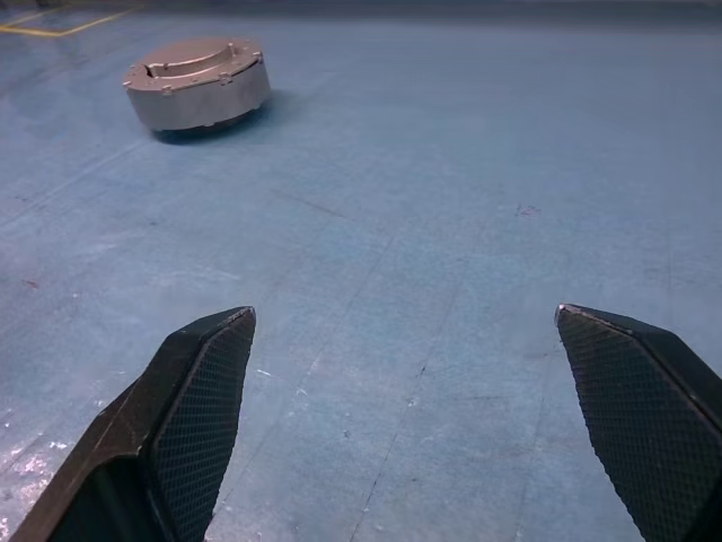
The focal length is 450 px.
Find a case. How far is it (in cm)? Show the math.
Pixel: (200, 85)
Endpoints: (129, 98), (265, 71)
Apparent size = √((265 - 129)² + (98 - 71)²) = 139 px
Real size ≈ 9.0 cm
Depth = focal length · real size / apparent size = 450 · 9.0 / 139 = 29.1 cm
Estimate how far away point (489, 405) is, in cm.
14.0
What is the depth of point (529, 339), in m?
0.157
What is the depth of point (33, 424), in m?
0.149
